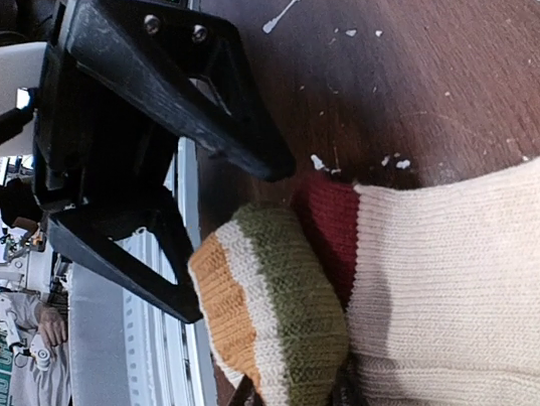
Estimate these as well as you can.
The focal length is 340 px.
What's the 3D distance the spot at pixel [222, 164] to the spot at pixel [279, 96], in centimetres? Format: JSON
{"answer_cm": 5.0}
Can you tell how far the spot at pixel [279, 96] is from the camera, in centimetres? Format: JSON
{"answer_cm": 15.8}
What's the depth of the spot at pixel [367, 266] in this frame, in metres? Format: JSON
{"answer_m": 0.093}
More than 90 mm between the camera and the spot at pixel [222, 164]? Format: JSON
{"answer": true}
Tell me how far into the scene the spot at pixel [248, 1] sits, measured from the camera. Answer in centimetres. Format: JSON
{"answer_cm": 20.9}
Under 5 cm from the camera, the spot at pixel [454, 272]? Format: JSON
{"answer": false}
